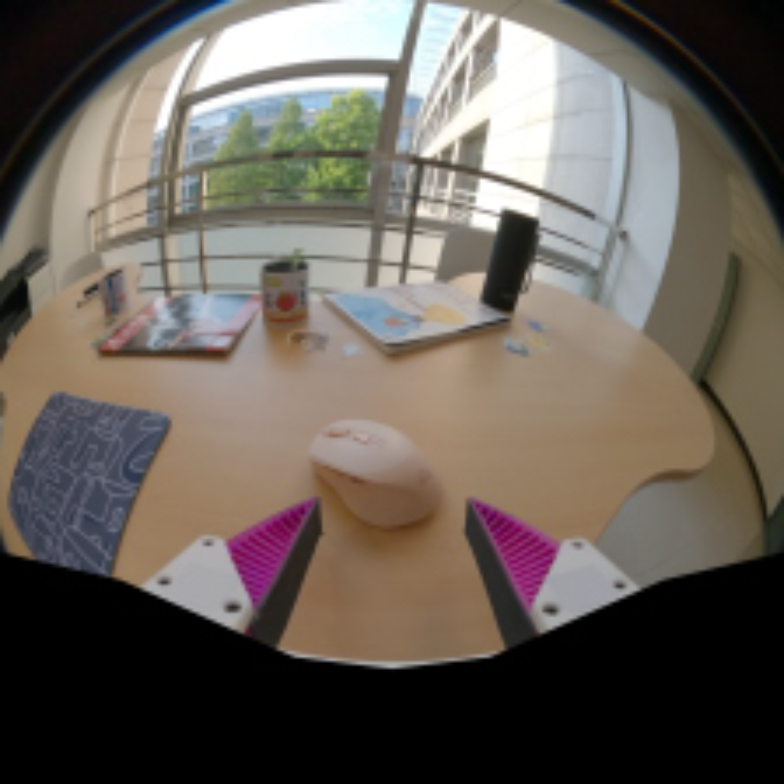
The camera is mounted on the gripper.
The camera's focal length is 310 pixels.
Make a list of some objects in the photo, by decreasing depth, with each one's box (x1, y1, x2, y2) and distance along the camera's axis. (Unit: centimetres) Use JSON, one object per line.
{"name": "black rectangular speaker", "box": [480, 210, 539, 312], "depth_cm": 52.7}
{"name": "light blue book", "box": [326, 280, 511, 354], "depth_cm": 47.4}
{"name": "red magazine", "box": [98, 294, 259, 354], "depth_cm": 40.3}
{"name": "decorated mug", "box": [259, 262, 308, 322], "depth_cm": 38.3}
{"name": "beige computer mouse", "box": [308, 420, 441, 528], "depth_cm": 20.6}

